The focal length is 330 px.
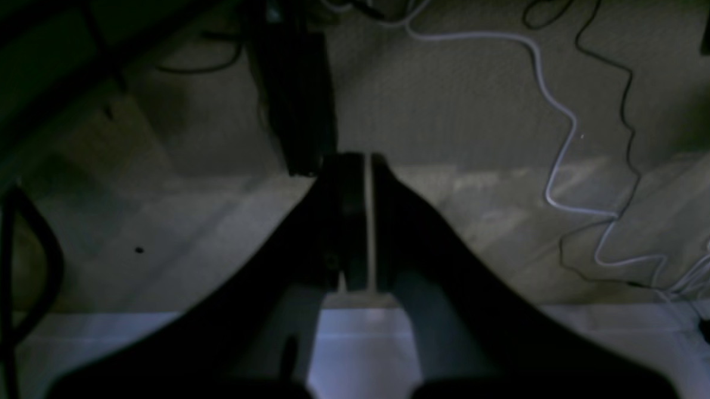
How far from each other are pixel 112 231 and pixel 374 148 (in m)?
0.737

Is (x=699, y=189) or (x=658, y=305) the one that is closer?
(x=699, y=189)

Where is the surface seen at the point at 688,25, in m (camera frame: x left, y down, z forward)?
(-0.562, -0.293, 0.522)

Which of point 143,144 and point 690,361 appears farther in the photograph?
point 690,361

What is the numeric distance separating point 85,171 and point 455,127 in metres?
0.822

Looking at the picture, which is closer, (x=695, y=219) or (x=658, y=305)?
(x=695, y=219)

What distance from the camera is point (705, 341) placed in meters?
1.097

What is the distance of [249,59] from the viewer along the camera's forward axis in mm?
574

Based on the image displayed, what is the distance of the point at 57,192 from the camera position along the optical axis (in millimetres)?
799

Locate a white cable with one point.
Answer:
(574, 124)

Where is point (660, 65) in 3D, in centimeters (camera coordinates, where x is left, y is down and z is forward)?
(-55.5, -24.4, 56.8)

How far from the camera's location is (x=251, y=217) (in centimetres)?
84.9

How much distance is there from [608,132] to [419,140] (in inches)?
15.58

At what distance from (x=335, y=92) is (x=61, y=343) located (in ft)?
4.495

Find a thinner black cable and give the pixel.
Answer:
(622, 95)

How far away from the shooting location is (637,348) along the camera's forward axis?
1097 mm

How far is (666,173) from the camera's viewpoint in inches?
28.95

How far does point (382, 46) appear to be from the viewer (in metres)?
0.556

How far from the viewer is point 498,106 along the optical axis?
24.83 inches
